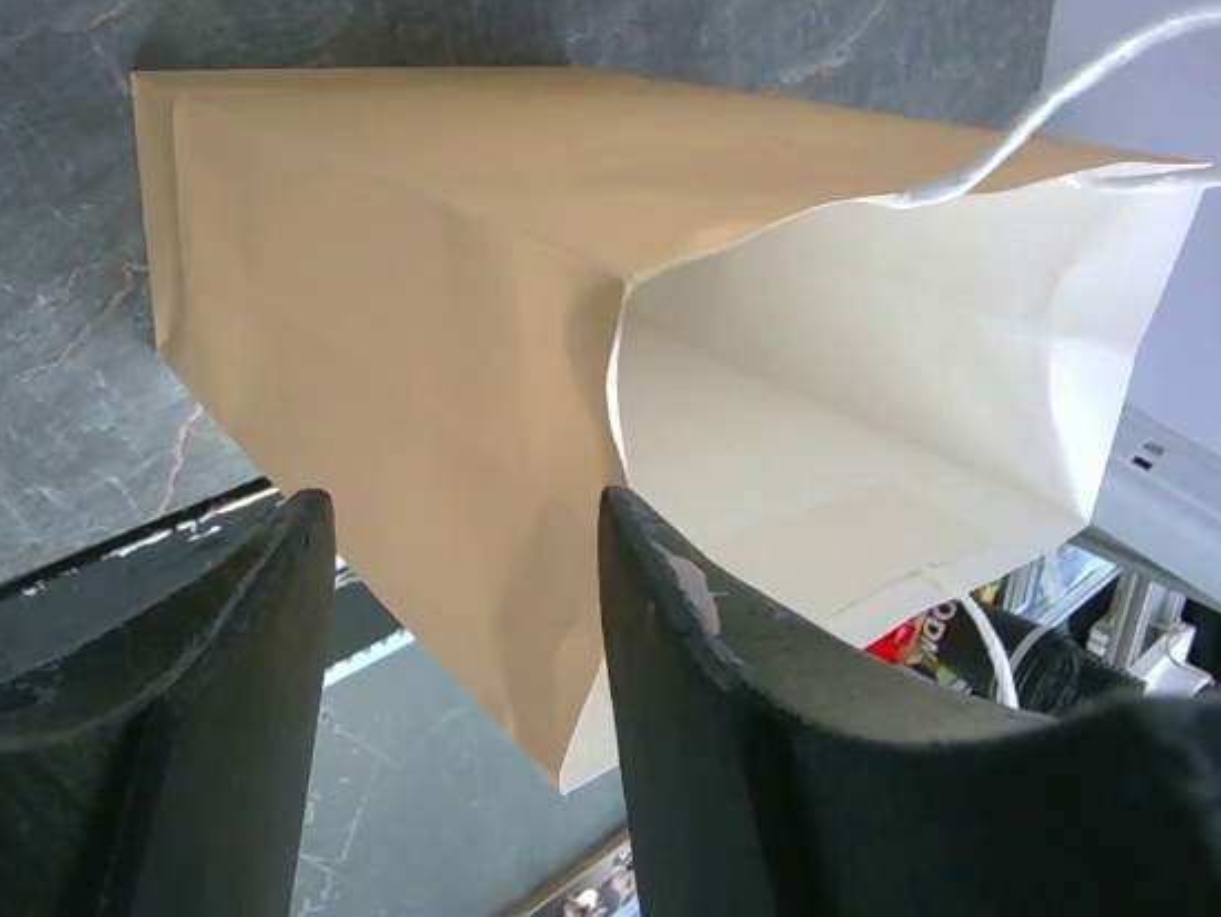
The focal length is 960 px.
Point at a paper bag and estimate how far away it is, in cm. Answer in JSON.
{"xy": [533, 285], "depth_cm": 16.7}
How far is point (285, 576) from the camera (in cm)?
11.1
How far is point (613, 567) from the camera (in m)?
0.130
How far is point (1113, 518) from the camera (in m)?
0.477
